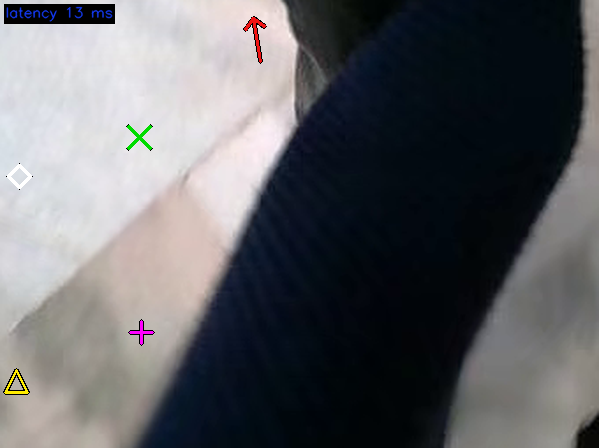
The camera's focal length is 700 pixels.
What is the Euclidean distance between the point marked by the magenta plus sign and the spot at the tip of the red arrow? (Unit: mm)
323 mm

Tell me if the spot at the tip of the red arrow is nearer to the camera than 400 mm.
No

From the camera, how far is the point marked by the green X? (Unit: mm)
684 mm

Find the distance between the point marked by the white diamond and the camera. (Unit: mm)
721 mm

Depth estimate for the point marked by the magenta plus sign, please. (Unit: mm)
719 mm

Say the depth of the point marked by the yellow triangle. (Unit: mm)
761 mm

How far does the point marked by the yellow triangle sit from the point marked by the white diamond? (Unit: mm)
211 mm

